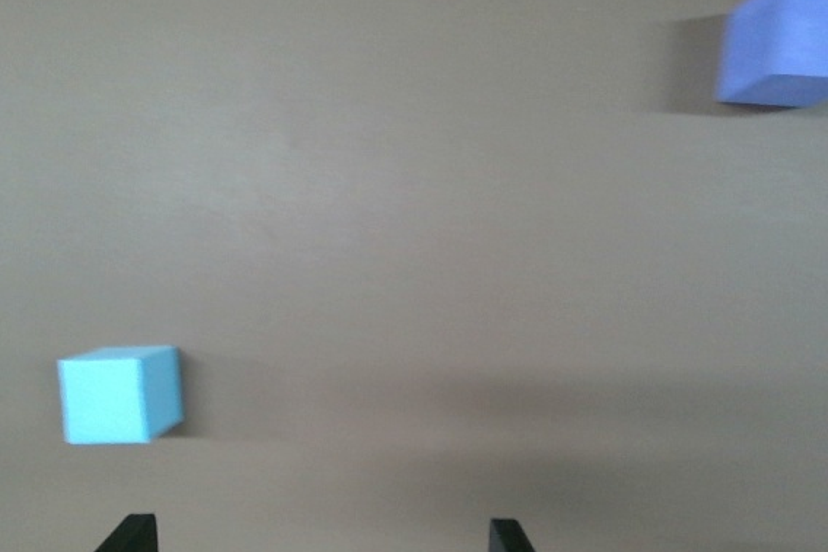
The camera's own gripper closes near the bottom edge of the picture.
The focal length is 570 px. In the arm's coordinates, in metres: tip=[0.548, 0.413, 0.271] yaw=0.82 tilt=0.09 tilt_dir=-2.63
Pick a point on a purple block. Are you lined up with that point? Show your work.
Purple block: at (774, 45)
Going straight down, the gripper lands at: (379, 369)
Offset right in the image: about 0.244 m
Offset up in the image: about 0.211 m
Image right, in the arm's axes = (cos(yaw), sin(yaw)) = (cos(0.82), sin(0.82)) = (0.682, 0.731)
Image up, in the arm's axes = (-sin(yaw), cos(yaw)) = (-0.731, 0.682)
Move = offset right * image right + offset up * image up = 0.244 * (0.682, 0.731) + 0.211 * (-0.731, 0.682) = (0.012, 0.322) m
Target = tip + move = (0.548, 0.413) + (0.012, 0.322) = (0.560, 0.735) m
Distance to move = sqrt(0.012^2 + 0.322^2) = 0.322 m
Lined up (within 0.02 m)? 0.322 >= 0.02, so no
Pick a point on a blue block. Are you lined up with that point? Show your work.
Blue block: at (117, 395)
Going straight down, the gripper lands at: (379, 369)
Offset right in the image: about -0.180 m
Offset up in the image: about -0.008 m
Image right, in the arm's axes = (cos(yaw), sin(yaw)) = (cos(0.82), sin(0.82)) = (0.682, 0.731)
Image up, in the arm's axes = (-sin(yaw), cos(yaw)) = (-0.731, 0.682)
Move = offset right * image right + offset up * image up = -0.180 * (0.682, 0.731) + (-0.008) * (-0.731, 0.682) = (-0.117, -0.137) m
Target = tip + move = (0.548, 0.413) + (-0.117, -0.137) = (0.431, 0.276) m
Distance to move = sqrt((-0.117)^2 + (-0.137)^2) = 0.180 m
Lined up (within 0.02 m)? 0.180 >= 0.02, so no
